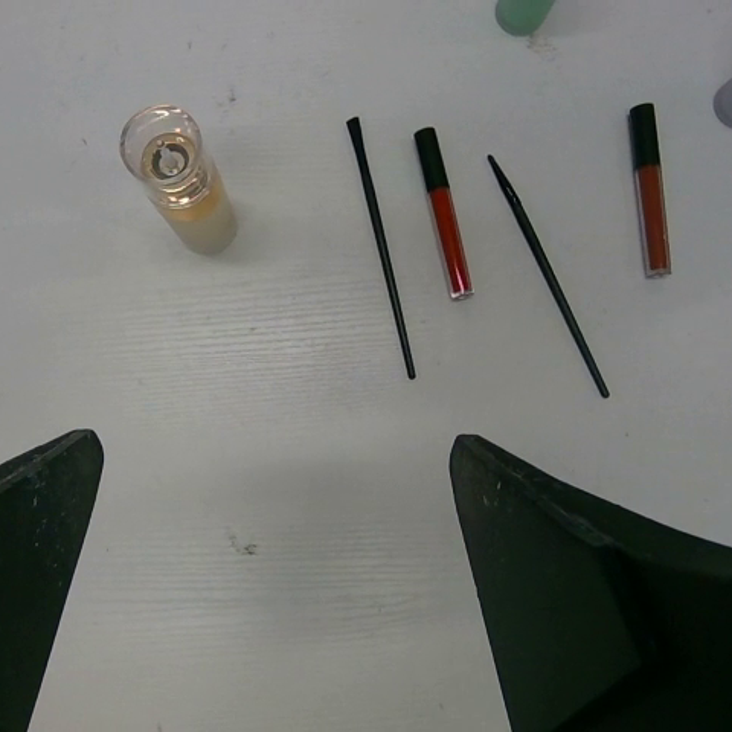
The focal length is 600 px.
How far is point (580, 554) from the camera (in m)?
0.082
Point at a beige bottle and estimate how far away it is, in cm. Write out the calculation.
Pixel: (162, 153)
Edges: (148, 197), (213, 164)
Size in the image = √((213 − 148)² + (197 − 164)²) = 73 px
Real size ≈ 3.3 cm
Depth = focal length × real size / size in the image = 600 × 3.3 / 73 = 27.1 cm
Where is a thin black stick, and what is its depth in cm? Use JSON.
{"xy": [528, 232], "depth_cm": 35.4}
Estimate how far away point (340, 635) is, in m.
0.345
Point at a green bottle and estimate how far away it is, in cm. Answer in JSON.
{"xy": [514, 22], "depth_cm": 35.5}
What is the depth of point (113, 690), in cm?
34.5
